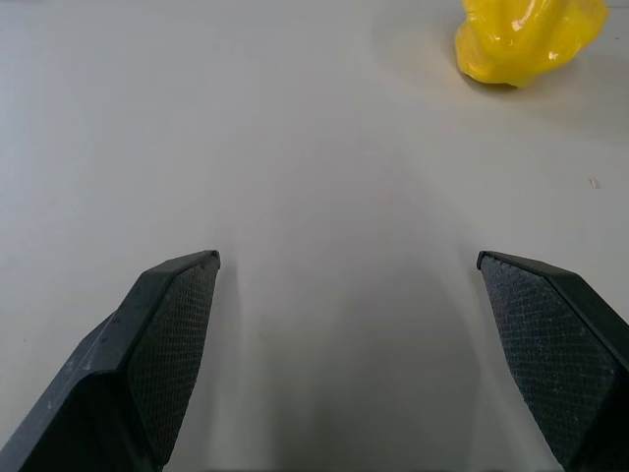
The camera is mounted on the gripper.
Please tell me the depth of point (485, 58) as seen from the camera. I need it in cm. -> 15.5 cm
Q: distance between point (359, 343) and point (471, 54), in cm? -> 13.1 cm
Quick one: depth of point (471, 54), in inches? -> 6.3 in
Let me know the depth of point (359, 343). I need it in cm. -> 10.1 cm
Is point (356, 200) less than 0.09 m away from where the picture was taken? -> No
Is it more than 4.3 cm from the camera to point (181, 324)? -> Yes
